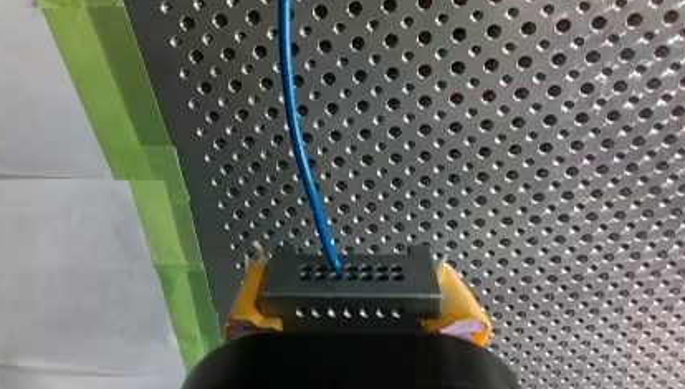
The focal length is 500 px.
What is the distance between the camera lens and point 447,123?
0.330 meters

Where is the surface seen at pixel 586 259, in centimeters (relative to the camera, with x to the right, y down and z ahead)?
(19.2, 5.1, 39.2)

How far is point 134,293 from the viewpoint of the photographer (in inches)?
17.06

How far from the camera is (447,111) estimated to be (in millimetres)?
326

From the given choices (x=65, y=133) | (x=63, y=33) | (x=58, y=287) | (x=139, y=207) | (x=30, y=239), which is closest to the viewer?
(x=63, y=33)

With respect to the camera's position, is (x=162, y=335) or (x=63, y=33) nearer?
(x=63, y=33)

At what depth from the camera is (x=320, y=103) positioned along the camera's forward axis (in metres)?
0.326

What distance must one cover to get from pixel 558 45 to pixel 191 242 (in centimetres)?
29.5

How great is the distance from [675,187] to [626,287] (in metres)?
0.096

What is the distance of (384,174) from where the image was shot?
1.162 feet

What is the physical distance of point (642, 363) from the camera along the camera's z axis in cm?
45.2

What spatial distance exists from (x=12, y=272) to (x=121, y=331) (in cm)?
10.6

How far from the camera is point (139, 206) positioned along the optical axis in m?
0.377

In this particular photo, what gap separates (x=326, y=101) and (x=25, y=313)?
364mm

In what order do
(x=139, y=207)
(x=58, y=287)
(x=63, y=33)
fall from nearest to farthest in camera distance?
(x=63, y=33), (x=139, y=207), (x=58, y=287)

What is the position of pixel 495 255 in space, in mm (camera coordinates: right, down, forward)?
(120, 48, 390)

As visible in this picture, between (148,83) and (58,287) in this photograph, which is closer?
(148,83)

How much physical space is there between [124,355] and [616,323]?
1.486ft

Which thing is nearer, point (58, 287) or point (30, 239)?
point (30, 239)

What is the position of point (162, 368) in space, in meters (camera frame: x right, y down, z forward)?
(-0.177, 0.171, 0.490)

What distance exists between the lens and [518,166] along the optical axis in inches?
13.61

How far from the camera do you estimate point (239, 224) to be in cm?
38.3

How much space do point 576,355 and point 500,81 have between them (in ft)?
0.916
